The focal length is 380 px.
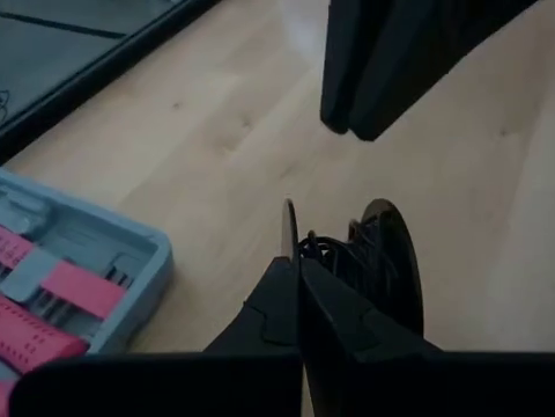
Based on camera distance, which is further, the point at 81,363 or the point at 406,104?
the point at 406,104

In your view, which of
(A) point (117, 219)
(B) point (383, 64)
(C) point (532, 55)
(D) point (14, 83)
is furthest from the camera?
(D) point (14, 83)

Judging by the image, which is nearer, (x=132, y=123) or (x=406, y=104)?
(x=406, y=104)

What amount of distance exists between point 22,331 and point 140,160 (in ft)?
0.466

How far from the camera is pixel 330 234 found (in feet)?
0.700

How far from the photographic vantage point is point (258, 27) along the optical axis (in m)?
0.389

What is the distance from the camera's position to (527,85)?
0.912 feet

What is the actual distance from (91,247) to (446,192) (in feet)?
0.695

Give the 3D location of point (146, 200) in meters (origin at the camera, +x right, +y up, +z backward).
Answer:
(-0.088, 0.005, -0.247)

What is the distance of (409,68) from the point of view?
102 mm

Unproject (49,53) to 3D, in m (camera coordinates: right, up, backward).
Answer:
(-1.433, 0.968, -2.289)

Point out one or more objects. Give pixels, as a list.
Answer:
- round puck (389,272)

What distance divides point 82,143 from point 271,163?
0.161 m

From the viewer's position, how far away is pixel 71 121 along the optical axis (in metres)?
0.320

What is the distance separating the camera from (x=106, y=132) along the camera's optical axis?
302 millimetres

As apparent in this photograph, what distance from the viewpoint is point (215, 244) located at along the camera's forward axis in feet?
0.715

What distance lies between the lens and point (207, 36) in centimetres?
39.0

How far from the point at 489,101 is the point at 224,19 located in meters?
0.285
